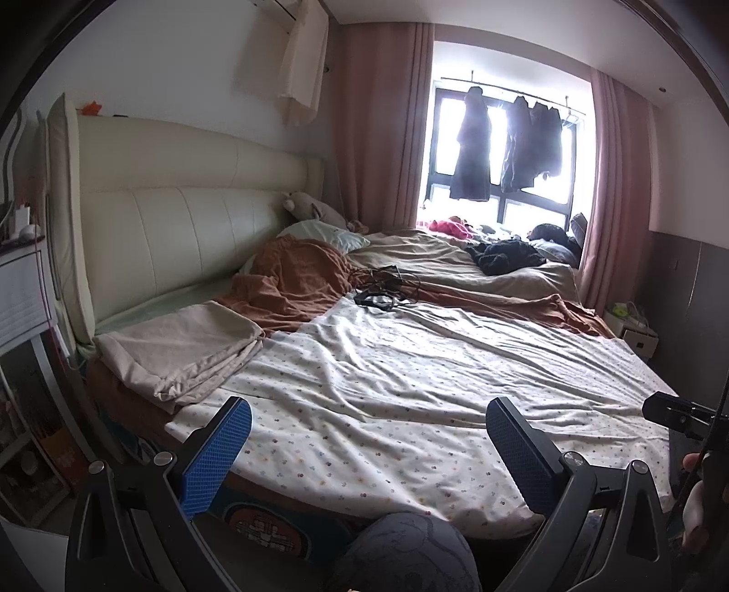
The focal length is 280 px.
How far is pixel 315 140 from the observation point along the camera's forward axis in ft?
5.721

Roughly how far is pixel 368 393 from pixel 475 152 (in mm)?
2152

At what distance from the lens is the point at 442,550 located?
190mm

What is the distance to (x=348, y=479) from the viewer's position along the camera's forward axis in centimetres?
31.5

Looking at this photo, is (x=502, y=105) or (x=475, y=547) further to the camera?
(x=502, y=105)

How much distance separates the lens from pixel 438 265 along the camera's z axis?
4.836 ft

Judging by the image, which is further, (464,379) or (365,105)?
(365,105)

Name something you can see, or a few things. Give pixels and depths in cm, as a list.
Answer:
- rumpled rust-brown blanket (292, 283): 104.1 cm
- cream padded leather headboard (182, 201): 79.0 cm
- folded beige cloth (182, 351): 48.8 cm

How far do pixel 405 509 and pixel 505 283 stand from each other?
3.892ft

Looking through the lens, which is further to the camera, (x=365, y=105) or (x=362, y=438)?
(x=365, y=105)

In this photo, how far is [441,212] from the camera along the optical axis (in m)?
2.565

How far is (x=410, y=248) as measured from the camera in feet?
5.180

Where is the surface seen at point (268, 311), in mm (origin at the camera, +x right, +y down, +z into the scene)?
(-295, -16, 822)

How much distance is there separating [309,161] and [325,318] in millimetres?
1436

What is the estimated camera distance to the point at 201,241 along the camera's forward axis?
89.0 centimetres

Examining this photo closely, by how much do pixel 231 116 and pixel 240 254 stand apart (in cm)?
74.7

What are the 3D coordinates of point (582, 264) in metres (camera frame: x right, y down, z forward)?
(1.549, -0.372, 1.535)

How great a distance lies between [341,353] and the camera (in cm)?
64.0
